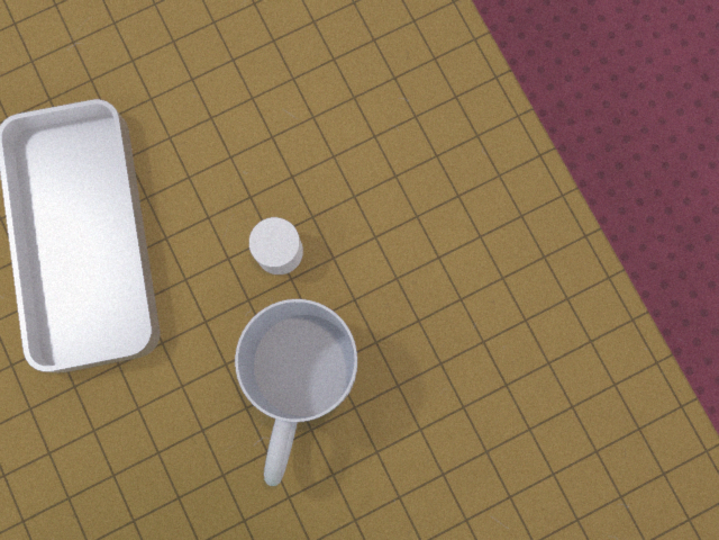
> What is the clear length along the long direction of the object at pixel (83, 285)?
~6.5 inches
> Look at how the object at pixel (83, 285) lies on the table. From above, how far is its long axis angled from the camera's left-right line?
~79 deg
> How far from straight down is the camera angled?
~10 deg
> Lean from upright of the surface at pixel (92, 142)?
~90 deg
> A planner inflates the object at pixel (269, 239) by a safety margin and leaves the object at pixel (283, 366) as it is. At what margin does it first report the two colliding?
~1.1 inches
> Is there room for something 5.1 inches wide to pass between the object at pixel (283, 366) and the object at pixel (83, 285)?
No
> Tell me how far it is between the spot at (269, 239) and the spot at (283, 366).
~3.3 inches
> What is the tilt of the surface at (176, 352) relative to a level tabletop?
~0 deg
